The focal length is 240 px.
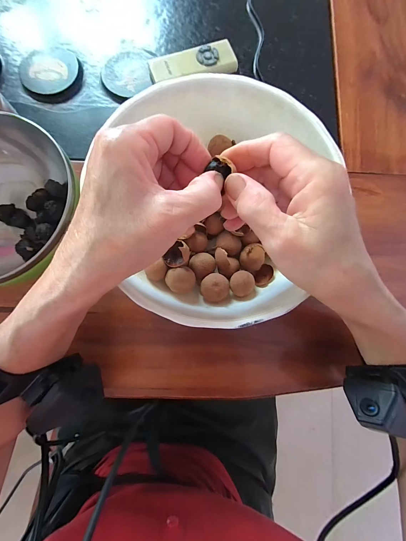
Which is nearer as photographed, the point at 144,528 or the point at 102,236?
the point at 102,236

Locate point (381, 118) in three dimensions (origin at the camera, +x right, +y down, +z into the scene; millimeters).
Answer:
(230, -197, 310)

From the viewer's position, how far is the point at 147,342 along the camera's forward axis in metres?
0.25

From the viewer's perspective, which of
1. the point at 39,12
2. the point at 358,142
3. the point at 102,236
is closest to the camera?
the point at 102,236

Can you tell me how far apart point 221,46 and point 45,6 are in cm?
26.7

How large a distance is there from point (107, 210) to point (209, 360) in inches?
7.22

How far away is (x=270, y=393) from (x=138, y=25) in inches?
19.96

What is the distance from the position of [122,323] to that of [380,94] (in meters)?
0.44

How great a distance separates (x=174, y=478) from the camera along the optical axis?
345mm

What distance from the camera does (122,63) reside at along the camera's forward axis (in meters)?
0.32

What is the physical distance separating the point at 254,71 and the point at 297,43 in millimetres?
77

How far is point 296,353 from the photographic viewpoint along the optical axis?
259mm

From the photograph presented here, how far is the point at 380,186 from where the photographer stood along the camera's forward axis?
11.50 inches

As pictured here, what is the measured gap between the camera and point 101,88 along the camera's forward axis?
0.31m

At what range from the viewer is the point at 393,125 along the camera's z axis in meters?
0.31

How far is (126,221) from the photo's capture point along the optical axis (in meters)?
0.13

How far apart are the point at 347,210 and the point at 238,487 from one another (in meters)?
0.45

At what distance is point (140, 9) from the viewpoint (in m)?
0.34

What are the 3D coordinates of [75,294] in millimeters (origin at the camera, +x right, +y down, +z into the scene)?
(-71, 13, 134)

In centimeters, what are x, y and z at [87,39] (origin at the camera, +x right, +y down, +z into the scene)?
(-15.8, -31.7, 32.8)

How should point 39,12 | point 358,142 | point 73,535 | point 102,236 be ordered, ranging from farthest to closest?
point 39,12
point 358,142
point 73,535
point 102,236

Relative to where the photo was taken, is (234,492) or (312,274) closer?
(312,274)
